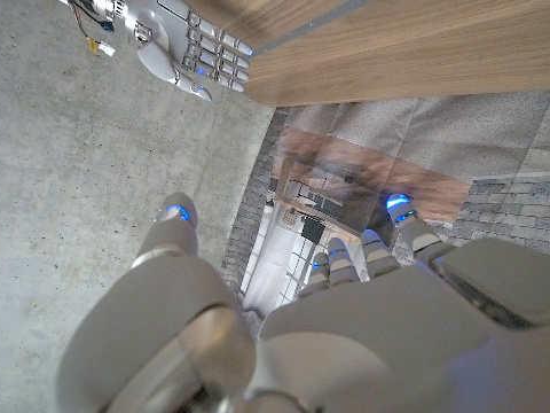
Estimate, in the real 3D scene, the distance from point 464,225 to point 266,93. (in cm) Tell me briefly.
Close to 70.4 cm.
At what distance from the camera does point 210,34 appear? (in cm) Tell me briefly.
44.2 cm.
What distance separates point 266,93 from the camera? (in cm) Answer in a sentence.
That's 90.5 cm.
